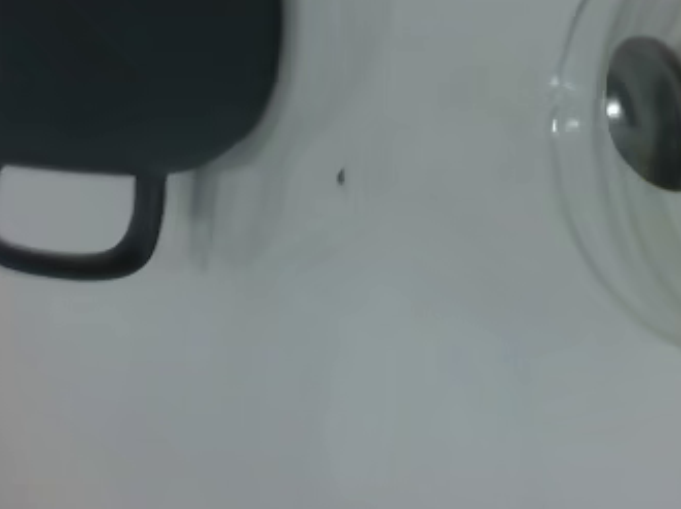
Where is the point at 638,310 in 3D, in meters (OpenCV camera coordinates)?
(0.058, 0.011, 0.241)

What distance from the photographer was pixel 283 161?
354 millimetres

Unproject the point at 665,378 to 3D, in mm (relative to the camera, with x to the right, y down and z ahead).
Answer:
(62, 23, 237)

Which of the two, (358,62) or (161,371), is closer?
(358,62)

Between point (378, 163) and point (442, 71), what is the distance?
3.5 cm

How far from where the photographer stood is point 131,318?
0.449 m

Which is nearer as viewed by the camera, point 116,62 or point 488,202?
point 488,202

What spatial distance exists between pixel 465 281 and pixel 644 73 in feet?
0.267

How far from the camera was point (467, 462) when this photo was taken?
291 millimetres

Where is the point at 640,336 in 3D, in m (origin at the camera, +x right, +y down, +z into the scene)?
(0.058, 0.016, 0.241)

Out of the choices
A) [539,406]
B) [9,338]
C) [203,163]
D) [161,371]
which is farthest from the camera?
[9,338]

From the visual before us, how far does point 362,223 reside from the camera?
0.321m

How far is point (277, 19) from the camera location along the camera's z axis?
0.349m

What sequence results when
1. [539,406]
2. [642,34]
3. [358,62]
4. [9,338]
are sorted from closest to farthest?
[642,34]
[539,406]
[358,62]
[9,338]

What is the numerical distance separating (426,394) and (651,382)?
0.242 feet

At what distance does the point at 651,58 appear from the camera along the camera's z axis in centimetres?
22.1

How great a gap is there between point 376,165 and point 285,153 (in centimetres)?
4.6

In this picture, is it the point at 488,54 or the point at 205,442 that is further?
the point at 205,442

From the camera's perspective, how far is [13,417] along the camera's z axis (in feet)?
1.842

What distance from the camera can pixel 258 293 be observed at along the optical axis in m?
0.370

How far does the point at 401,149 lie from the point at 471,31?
3.9cm

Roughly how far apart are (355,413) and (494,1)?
117mm

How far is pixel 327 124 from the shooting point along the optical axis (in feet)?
1.092
